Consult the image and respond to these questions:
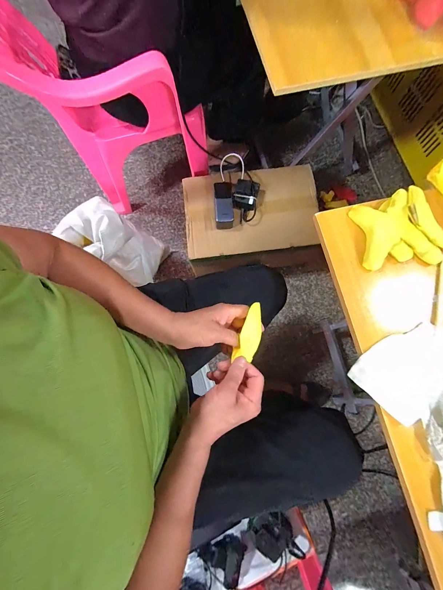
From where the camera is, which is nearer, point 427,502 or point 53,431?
point 53,431

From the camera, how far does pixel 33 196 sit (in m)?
0.999

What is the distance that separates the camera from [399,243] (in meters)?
0.392

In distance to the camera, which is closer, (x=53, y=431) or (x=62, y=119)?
(x=53, y=431)

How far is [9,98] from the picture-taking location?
1088 millimetres

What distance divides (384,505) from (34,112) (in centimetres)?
194.9

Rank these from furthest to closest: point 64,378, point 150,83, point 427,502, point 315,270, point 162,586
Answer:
point 315,270, point 150,83, point 427,502, point 162,586, point 64,378

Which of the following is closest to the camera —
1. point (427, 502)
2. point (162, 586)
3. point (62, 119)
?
point (162, 586)

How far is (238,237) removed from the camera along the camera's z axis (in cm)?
75.7

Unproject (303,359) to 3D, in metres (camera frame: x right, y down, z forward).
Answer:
(0.280, 0.218, 0.850)

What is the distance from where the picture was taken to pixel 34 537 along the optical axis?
0.154 metres

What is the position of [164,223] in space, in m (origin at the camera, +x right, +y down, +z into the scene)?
(-0.222, -0.278, 0.966)

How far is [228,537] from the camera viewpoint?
574mm

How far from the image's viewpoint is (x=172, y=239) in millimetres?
951

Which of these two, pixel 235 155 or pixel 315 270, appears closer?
pixel 235 155

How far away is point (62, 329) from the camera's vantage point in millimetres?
208

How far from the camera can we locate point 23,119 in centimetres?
107.9

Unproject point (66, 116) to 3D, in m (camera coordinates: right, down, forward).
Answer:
(-0.396, -0.459, 0.640)

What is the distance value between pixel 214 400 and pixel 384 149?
120.5 centimetres

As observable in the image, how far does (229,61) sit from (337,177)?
2.033 ft

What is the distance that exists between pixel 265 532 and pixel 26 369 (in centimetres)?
63.9

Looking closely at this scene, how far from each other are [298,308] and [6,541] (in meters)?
0.847

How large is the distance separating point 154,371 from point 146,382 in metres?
0.031
